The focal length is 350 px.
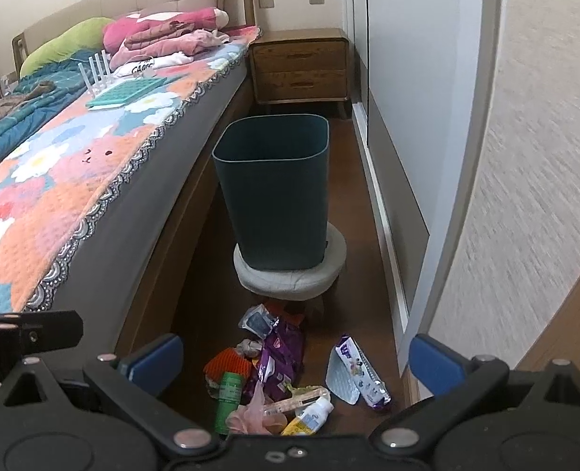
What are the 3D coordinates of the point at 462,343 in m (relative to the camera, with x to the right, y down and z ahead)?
(0.225, 0.139, 0.401)

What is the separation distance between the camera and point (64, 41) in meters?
1.425

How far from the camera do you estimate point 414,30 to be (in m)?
0.536

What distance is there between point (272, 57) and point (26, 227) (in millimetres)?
1387

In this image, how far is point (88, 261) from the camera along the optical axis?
1.520 ft

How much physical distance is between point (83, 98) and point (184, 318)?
0.924 m

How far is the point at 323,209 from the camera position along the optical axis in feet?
2.198

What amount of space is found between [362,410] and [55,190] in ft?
2.429

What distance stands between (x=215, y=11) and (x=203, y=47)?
310 mm

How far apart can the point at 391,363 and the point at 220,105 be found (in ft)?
3.242

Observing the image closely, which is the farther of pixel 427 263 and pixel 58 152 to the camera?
pixel 58 152

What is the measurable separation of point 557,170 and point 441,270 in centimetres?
28.7

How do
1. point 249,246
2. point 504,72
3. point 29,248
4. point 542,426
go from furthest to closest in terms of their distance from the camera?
point 249,246, point 29,248, point 504,72, point 542,426

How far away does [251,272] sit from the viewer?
2.498 feet

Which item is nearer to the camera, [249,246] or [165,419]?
[165,419]

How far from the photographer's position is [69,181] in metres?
0.559

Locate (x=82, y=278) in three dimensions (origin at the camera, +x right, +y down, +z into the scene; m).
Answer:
(-0.304, 0.060, 0.446)

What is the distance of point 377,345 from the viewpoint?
0.788 m

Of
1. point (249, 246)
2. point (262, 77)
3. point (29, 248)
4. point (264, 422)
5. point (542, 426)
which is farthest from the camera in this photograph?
point (262, 77)

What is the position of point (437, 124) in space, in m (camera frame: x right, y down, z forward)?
(0.224, -0.171, 0.484)

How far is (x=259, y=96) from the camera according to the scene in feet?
5.360

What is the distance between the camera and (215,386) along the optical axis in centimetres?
67.8

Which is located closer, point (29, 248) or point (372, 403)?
point (29, 248)
